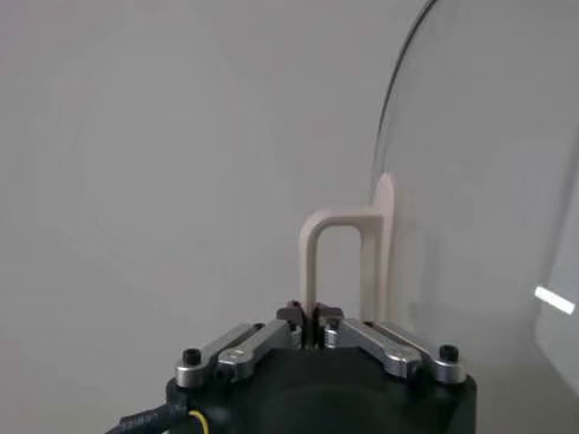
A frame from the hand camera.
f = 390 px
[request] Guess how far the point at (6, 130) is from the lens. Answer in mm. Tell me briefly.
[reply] The point at (6, 130) sits 525 mm from the camera.
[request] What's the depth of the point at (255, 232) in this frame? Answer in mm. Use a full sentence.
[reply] From where the picture was taken, the point at (255, 232) is about 546 mm away.
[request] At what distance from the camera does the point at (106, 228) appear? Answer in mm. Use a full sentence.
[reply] The distance between the lens and the point at (106, 228) is 557 mm.
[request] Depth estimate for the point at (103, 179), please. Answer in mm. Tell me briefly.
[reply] The depth at the point at (103, 179) is 535 mm.
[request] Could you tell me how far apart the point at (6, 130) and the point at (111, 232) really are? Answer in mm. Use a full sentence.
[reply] The distance from the point at (6, 130) to the point at (111, 232) is 195 mm.
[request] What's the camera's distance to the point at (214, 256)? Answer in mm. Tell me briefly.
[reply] The point at (214, 256) sits 561 mm from the camera.
